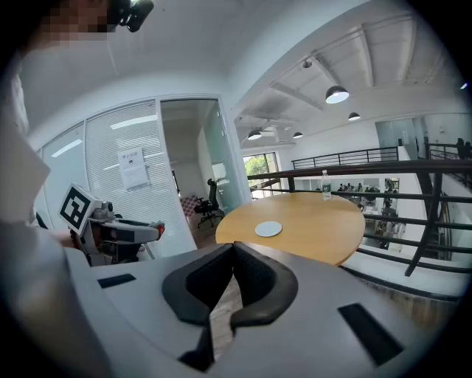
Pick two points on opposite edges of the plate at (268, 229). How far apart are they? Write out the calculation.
Real size ≈ 15.4 cm
Edge pixels: (255, 229), (282, 229)
Apparent size = 282 - 255 = 27 px
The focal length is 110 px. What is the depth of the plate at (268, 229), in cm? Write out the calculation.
Depth = focal length * real size / apparent size = 110 * 15.4 / 27 = 62.7 cm
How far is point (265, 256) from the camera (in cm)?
7.3
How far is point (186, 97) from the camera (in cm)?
130.2
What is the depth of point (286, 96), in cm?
334.7
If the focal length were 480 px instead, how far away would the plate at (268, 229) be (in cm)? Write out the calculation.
Depth = focal length * real size / apparent size = 480 * 15.4 / 27 = 273.8 cm
